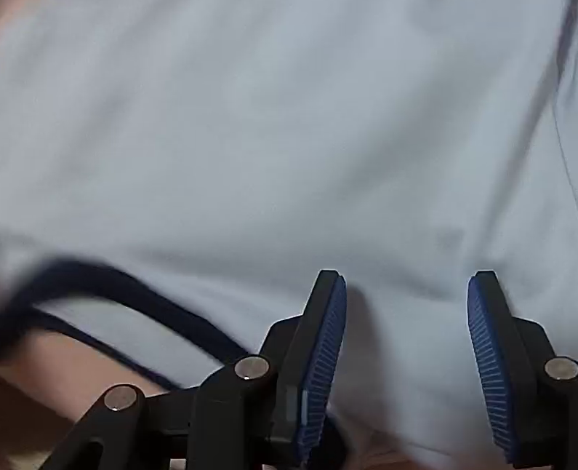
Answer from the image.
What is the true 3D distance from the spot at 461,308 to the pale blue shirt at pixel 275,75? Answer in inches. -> approx 4.6 inches
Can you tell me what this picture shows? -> A close-up view of pale bluish-white fabric with a blurry dark band at the lower left, seen past two black gripper fingers with blue ridged pads.
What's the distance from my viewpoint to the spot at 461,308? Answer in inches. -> 5.2 inches, roughly.
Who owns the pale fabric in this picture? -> Can't tell from the photo.
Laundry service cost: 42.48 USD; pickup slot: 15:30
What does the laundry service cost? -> The laundry service costs 42.48 USD.
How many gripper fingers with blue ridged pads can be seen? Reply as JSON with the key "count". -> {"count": 2}
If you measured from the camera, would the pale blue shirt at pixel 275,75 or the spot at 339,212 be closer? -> The spot at 339,212 is closer to the camera.
